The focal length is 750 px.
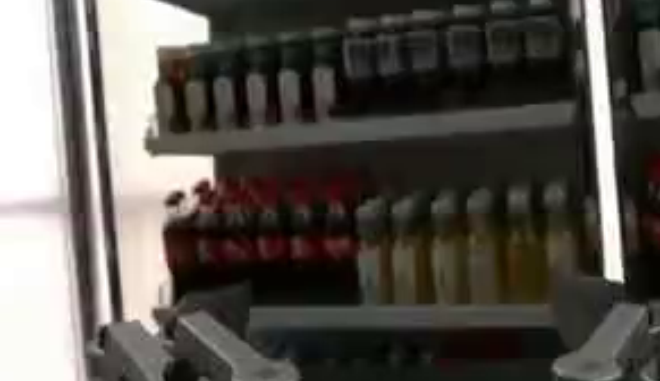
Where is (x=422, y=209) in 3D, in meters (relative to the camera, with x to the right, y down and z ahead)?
(0.183, 0.036, 1.461)

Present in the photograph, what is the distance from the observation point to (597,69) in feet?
3.818

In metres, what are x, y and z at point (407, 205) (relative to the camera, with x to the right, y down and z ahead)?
(0.151, 0.027, 1.451)

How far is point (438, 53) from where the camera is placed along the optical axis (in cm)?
141.6

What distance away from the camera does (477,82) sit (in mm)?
1414

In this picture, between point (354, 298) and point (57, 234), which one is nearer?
point (354, 298)

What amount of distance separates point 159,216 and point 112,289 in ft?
2.660

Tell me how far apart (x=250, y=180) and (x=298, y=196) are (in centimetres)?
18.6

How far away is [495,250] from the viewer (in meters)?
1.375

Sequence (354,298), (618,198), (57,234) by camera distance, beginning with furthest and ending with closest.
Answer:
1. (57,234)
2. (354,298)
3. (618,198)

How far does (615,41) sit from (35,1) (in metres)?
1.935

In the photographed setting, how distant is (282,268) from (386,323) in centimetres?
24.4

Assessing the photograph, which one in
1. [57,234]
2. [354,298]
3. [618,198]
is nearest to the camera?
[618,198]

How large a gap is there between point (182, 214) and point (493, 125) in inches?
26.93

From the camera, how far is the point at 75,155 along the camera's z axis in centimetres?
241.9

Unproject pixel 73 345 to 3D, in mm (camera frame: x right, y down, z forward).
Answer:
(-829, 501, 2551)

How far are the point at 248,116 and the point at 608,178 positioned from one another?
2.461ft

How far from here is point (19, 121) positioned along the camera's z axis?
252.5 centimetres

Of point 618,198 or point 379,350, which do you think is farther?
point 379,350

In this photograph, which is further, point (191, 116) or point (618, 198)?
point (191, 116)

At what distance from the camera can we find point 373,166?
5.841 feet

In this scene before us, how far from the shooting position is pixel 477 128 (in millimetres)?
1373

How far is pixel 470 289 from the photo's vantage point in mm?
1396
